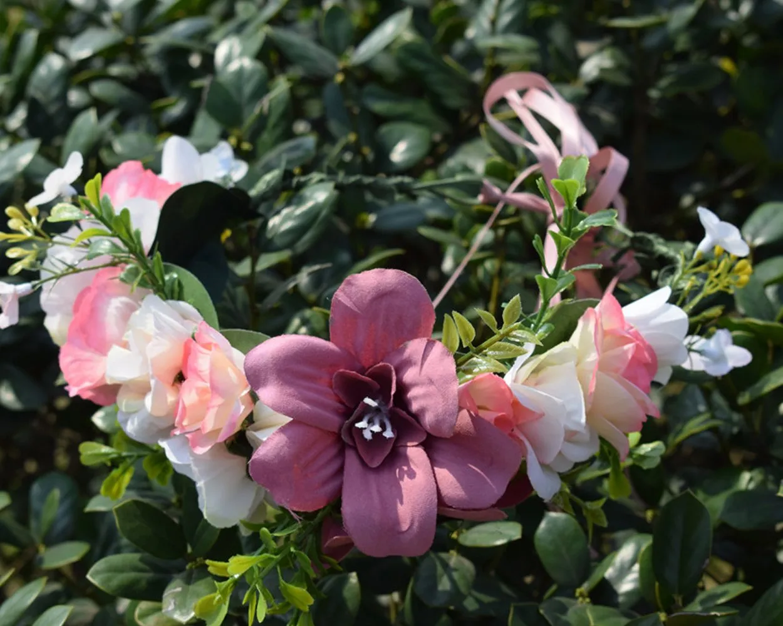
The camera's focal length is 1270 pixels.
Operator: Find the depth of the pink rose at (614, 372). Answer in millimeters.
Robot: 459 mm
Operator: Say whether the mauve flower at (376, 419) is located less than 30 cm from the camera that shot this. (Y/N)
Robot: N
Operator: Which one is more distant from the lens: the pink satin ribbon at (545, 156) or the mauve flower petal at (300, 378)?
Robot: The pink satin ribbon
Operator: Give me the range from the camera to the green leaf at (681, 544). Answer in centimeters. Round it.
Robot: 53 cm
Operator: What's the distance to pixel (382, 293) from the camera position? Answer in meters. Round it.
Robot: 0.45 m
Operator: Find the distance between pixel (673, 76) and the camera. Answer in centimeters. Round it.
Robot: 78 cm
